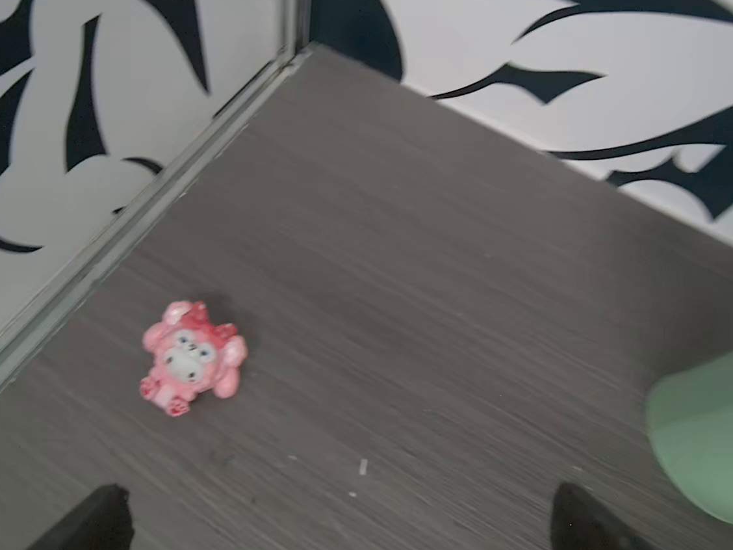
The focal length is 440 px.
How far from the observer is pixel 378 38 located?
49.9cm

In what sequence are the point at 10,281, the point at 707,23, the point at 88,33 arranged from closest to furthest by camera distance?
the point at 88,33 < the point at 10,281 < the point at 707,23

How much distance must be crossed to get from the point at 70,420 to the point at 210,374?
0.327 ft

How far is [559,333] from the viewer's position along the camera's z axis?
1.341ft

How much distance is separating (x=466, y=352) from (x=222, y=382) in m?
0.201

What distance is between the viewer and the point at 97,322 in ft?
1.056

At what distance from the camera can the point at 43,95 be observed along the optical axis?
30.6cm

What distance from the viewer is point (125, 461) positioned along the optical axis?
0.922 ft

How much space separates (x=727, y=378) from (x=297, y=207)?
345 millimetres

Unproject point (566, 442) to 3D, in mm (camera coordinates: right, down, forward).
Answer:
(154, 122, 357)

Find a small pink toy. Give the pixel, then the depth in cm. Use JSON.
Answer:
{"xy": [192, 359], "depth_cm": 29.0}

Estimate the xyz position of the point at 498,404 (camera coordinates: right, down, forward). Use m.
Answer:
(0.103, 0.096, 0.361)

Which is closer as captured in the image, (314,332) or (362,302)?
(314,332)

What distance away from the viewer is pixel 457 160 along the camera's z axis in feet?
1.644

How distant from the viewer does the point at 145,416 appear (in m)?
0.297

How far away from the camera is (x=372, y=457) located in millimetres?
320

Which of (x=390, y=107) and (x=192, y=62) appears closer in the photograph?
(x=192, y=62)

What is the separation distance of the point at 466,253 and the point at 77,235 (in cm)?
37.5
